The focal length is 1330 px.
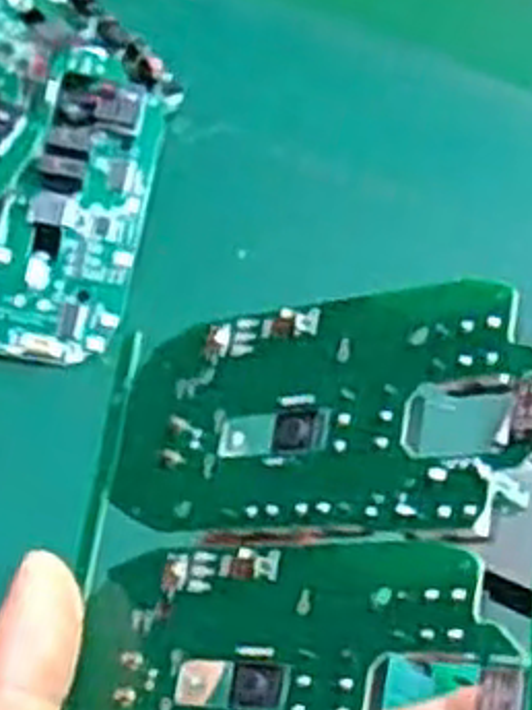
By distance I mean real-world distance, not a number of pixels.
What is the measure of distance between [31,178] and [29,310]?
40 mm

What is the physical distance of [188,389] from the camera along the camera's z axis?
270 millimetres

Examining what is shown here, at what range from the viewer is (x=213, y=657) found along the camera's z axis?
24.1 cm

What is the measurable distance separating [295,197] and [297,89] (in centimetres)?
4.9

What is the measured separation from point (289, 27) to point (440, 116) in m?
0.065

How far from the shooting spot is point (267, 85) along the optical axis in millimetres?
445

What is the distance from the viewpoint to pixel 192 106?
43.5 centimetres

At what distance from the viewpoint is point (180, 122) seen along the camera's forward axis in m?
0.430

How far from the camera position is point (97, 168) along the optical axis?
405 millimetres

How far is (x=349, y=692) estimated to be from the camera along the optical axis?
0.219 meters

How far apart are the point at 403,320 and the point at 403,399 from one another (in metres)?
0.015

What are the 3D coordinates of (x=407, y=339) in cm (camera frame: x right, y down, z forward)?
(2.5, -0.3, 24.2)

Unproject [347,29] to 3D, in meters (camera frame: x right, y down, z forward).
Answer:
(0.028, -0.109, 0.470)

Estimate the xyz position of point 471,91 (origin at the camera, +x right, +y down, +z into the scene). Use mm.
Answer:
(67, -85, 449)

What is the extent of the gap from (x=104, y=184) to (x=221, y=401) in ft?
0.513

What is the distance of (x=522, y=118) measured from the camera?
0.439 meters

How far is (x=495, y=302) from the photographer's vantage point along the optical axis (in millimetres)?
232

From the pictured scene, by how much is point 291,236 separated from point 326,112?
54 millimetres

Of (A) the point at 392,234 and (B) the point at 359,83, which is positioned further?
(B) the point at 359,83
